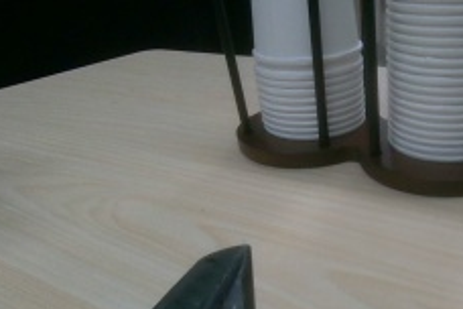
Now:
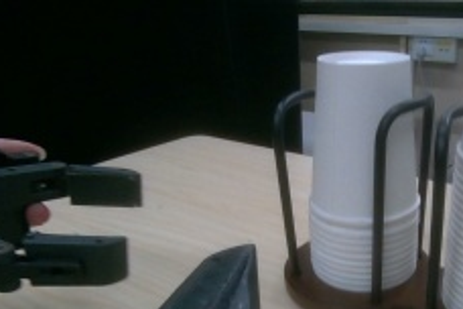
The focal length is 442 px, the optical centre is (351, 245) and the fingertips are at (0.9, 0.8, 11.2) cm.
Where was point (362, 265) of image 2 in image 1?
[307, 109]
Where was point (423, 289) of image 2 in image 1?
[366, 130]
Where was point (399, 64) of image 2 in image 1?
out of view
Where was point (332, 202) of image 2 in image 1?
[271, 44]
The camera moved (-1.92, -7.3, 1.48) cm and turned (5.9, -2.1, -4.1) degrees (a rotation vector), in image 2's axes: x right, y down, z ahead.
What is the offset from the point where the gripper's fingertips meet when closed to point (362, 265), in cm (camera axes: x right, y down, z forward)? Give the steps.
Match in image 1: (307, 109)
Lens distortion: small
Without the rotation = (307, 109) rotated by (-5.9, 2.1, 4.1) degrees = (332, 156)
Shift in y = 156 - 265 = -109 px
Pixels from centre = 156 - 245 = -89 px
Depth = (focal length * move down - pixels from centre * move ahead) / shift = (442 * (-7.3) - (-89) * 1.48) / (-109) = (-3226.6 - (-131.72)) / (-109) = -3094.88 / (-109) = 28.4 cm
Right of the camera = (x - centre x) * depth / focal length = (362 - 351) * 28.4 / 442 = 0.7 cm
Down from the camera = (y - centre y) * depth / focal length = (265 - 245) * 28.4 / 442 = 1.3 cm
From the fingertips = (right, down, depth) - fingertips = (0.7, 1.3, 28.4) - (0.9, 0.8, 11.2) = (-0.2, 0.5, 17.2) cm
Would the fingertips close on that exact spot? no
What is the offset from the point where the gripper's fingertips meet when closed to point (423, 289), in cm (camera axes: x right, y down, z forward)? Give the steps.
Match in image 1: (366, 130)
Lens distortion: small
Without the rotation = (366, 130) rotated by (-5.9, 2.1, 4.1) degrees = (388, 179)
Shift in y = 179 - 289 = -110 px
Pixels from centre = 179 - 245 = -66 px
Depth = (focal length * move down - pixels from centre * move ahead) / shift = (442 * (-7.3) - (-66) * 1.48) / (-110) = (-3226.6 - (-97.68)) / (-110) = -3128.92 / (-110) = 28.4 cm
Right of the camera = (x - centre x) * depth / focal length = (423 - 351) * 28.4 / 442 = 4.6 cm
Down from the camera = (y - centre y) * depth / focal length = (289 - 245) * 28.4 / 442 = 2.8 cm
From the fingertips = (right, down, depth) - fingertips = (4.6, 2.8, 28.4) - (0.9, 0.8, 11.2) = (3.7, 2.0, 17.2) cm
Would the fingertips close on that exact spot? no
